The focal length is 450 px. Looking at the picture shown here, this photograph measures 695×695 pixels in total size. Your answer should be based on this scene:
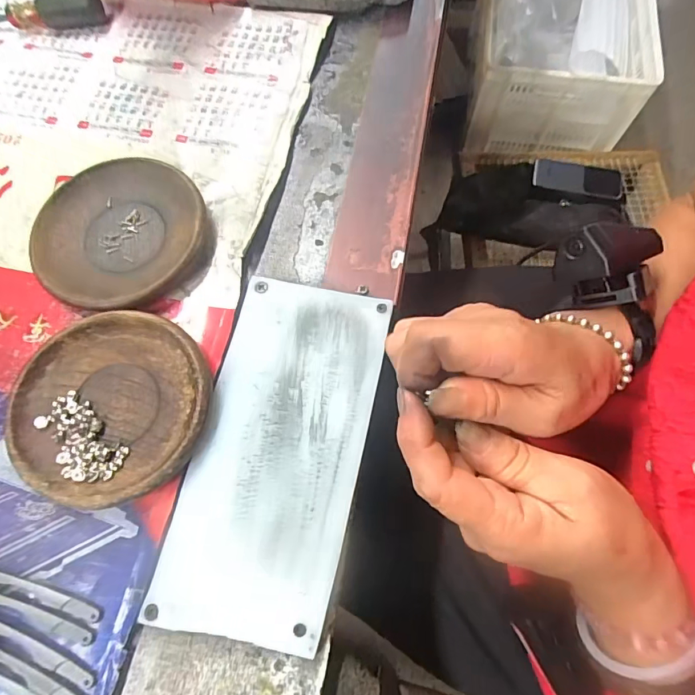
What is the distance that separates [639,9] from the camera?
37.59 inches

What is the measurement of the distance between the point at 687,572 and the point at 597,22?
1191 mm

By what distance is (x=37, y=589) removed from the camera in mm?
239

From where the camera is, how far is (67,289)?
288 millimetres

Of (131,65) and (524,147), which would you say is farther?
(524,147)

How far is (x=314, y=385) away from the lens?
0.866ft

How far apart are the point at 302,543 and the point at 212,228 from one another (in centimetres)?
21.0

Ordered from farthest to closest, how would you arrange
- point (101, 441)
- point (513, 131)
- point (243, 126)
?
point (513, 131), point (243, 126), point (101, 441)

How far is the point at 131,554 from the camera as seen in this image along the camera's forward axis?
0.243m

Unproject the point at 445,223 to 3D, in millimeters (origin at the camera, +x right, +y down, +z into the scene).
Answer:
(157, -198, 712)

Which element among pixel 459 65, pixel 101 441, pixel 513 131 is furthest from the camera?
pixel 459 65

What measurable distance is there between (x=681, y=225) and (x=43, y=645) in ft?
1.518

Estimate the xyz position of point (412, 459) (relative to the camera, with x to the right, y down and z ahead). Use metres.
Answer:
(0.028, 0.048, 0.191)

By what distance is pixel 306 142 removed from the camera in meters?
0.335

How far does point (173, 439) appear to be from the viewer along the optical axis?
0.252 m

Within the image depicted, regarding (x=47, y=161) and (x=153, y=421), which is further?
(x=47, y=161)

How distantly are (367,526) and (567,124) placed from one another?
1.023 meters

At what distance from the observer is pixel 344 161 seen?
1.074 ft

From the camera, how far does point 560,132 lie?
102.2 cm

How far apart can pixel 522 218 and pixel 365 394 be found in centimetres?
53.0

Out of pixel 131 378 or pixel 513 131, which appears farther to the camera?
pixel 513 131

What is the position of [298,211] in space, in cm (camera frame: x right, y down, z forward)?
(-3.5, -9.6, 31.6)

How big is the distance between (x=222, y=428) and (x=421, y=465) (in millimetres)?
124
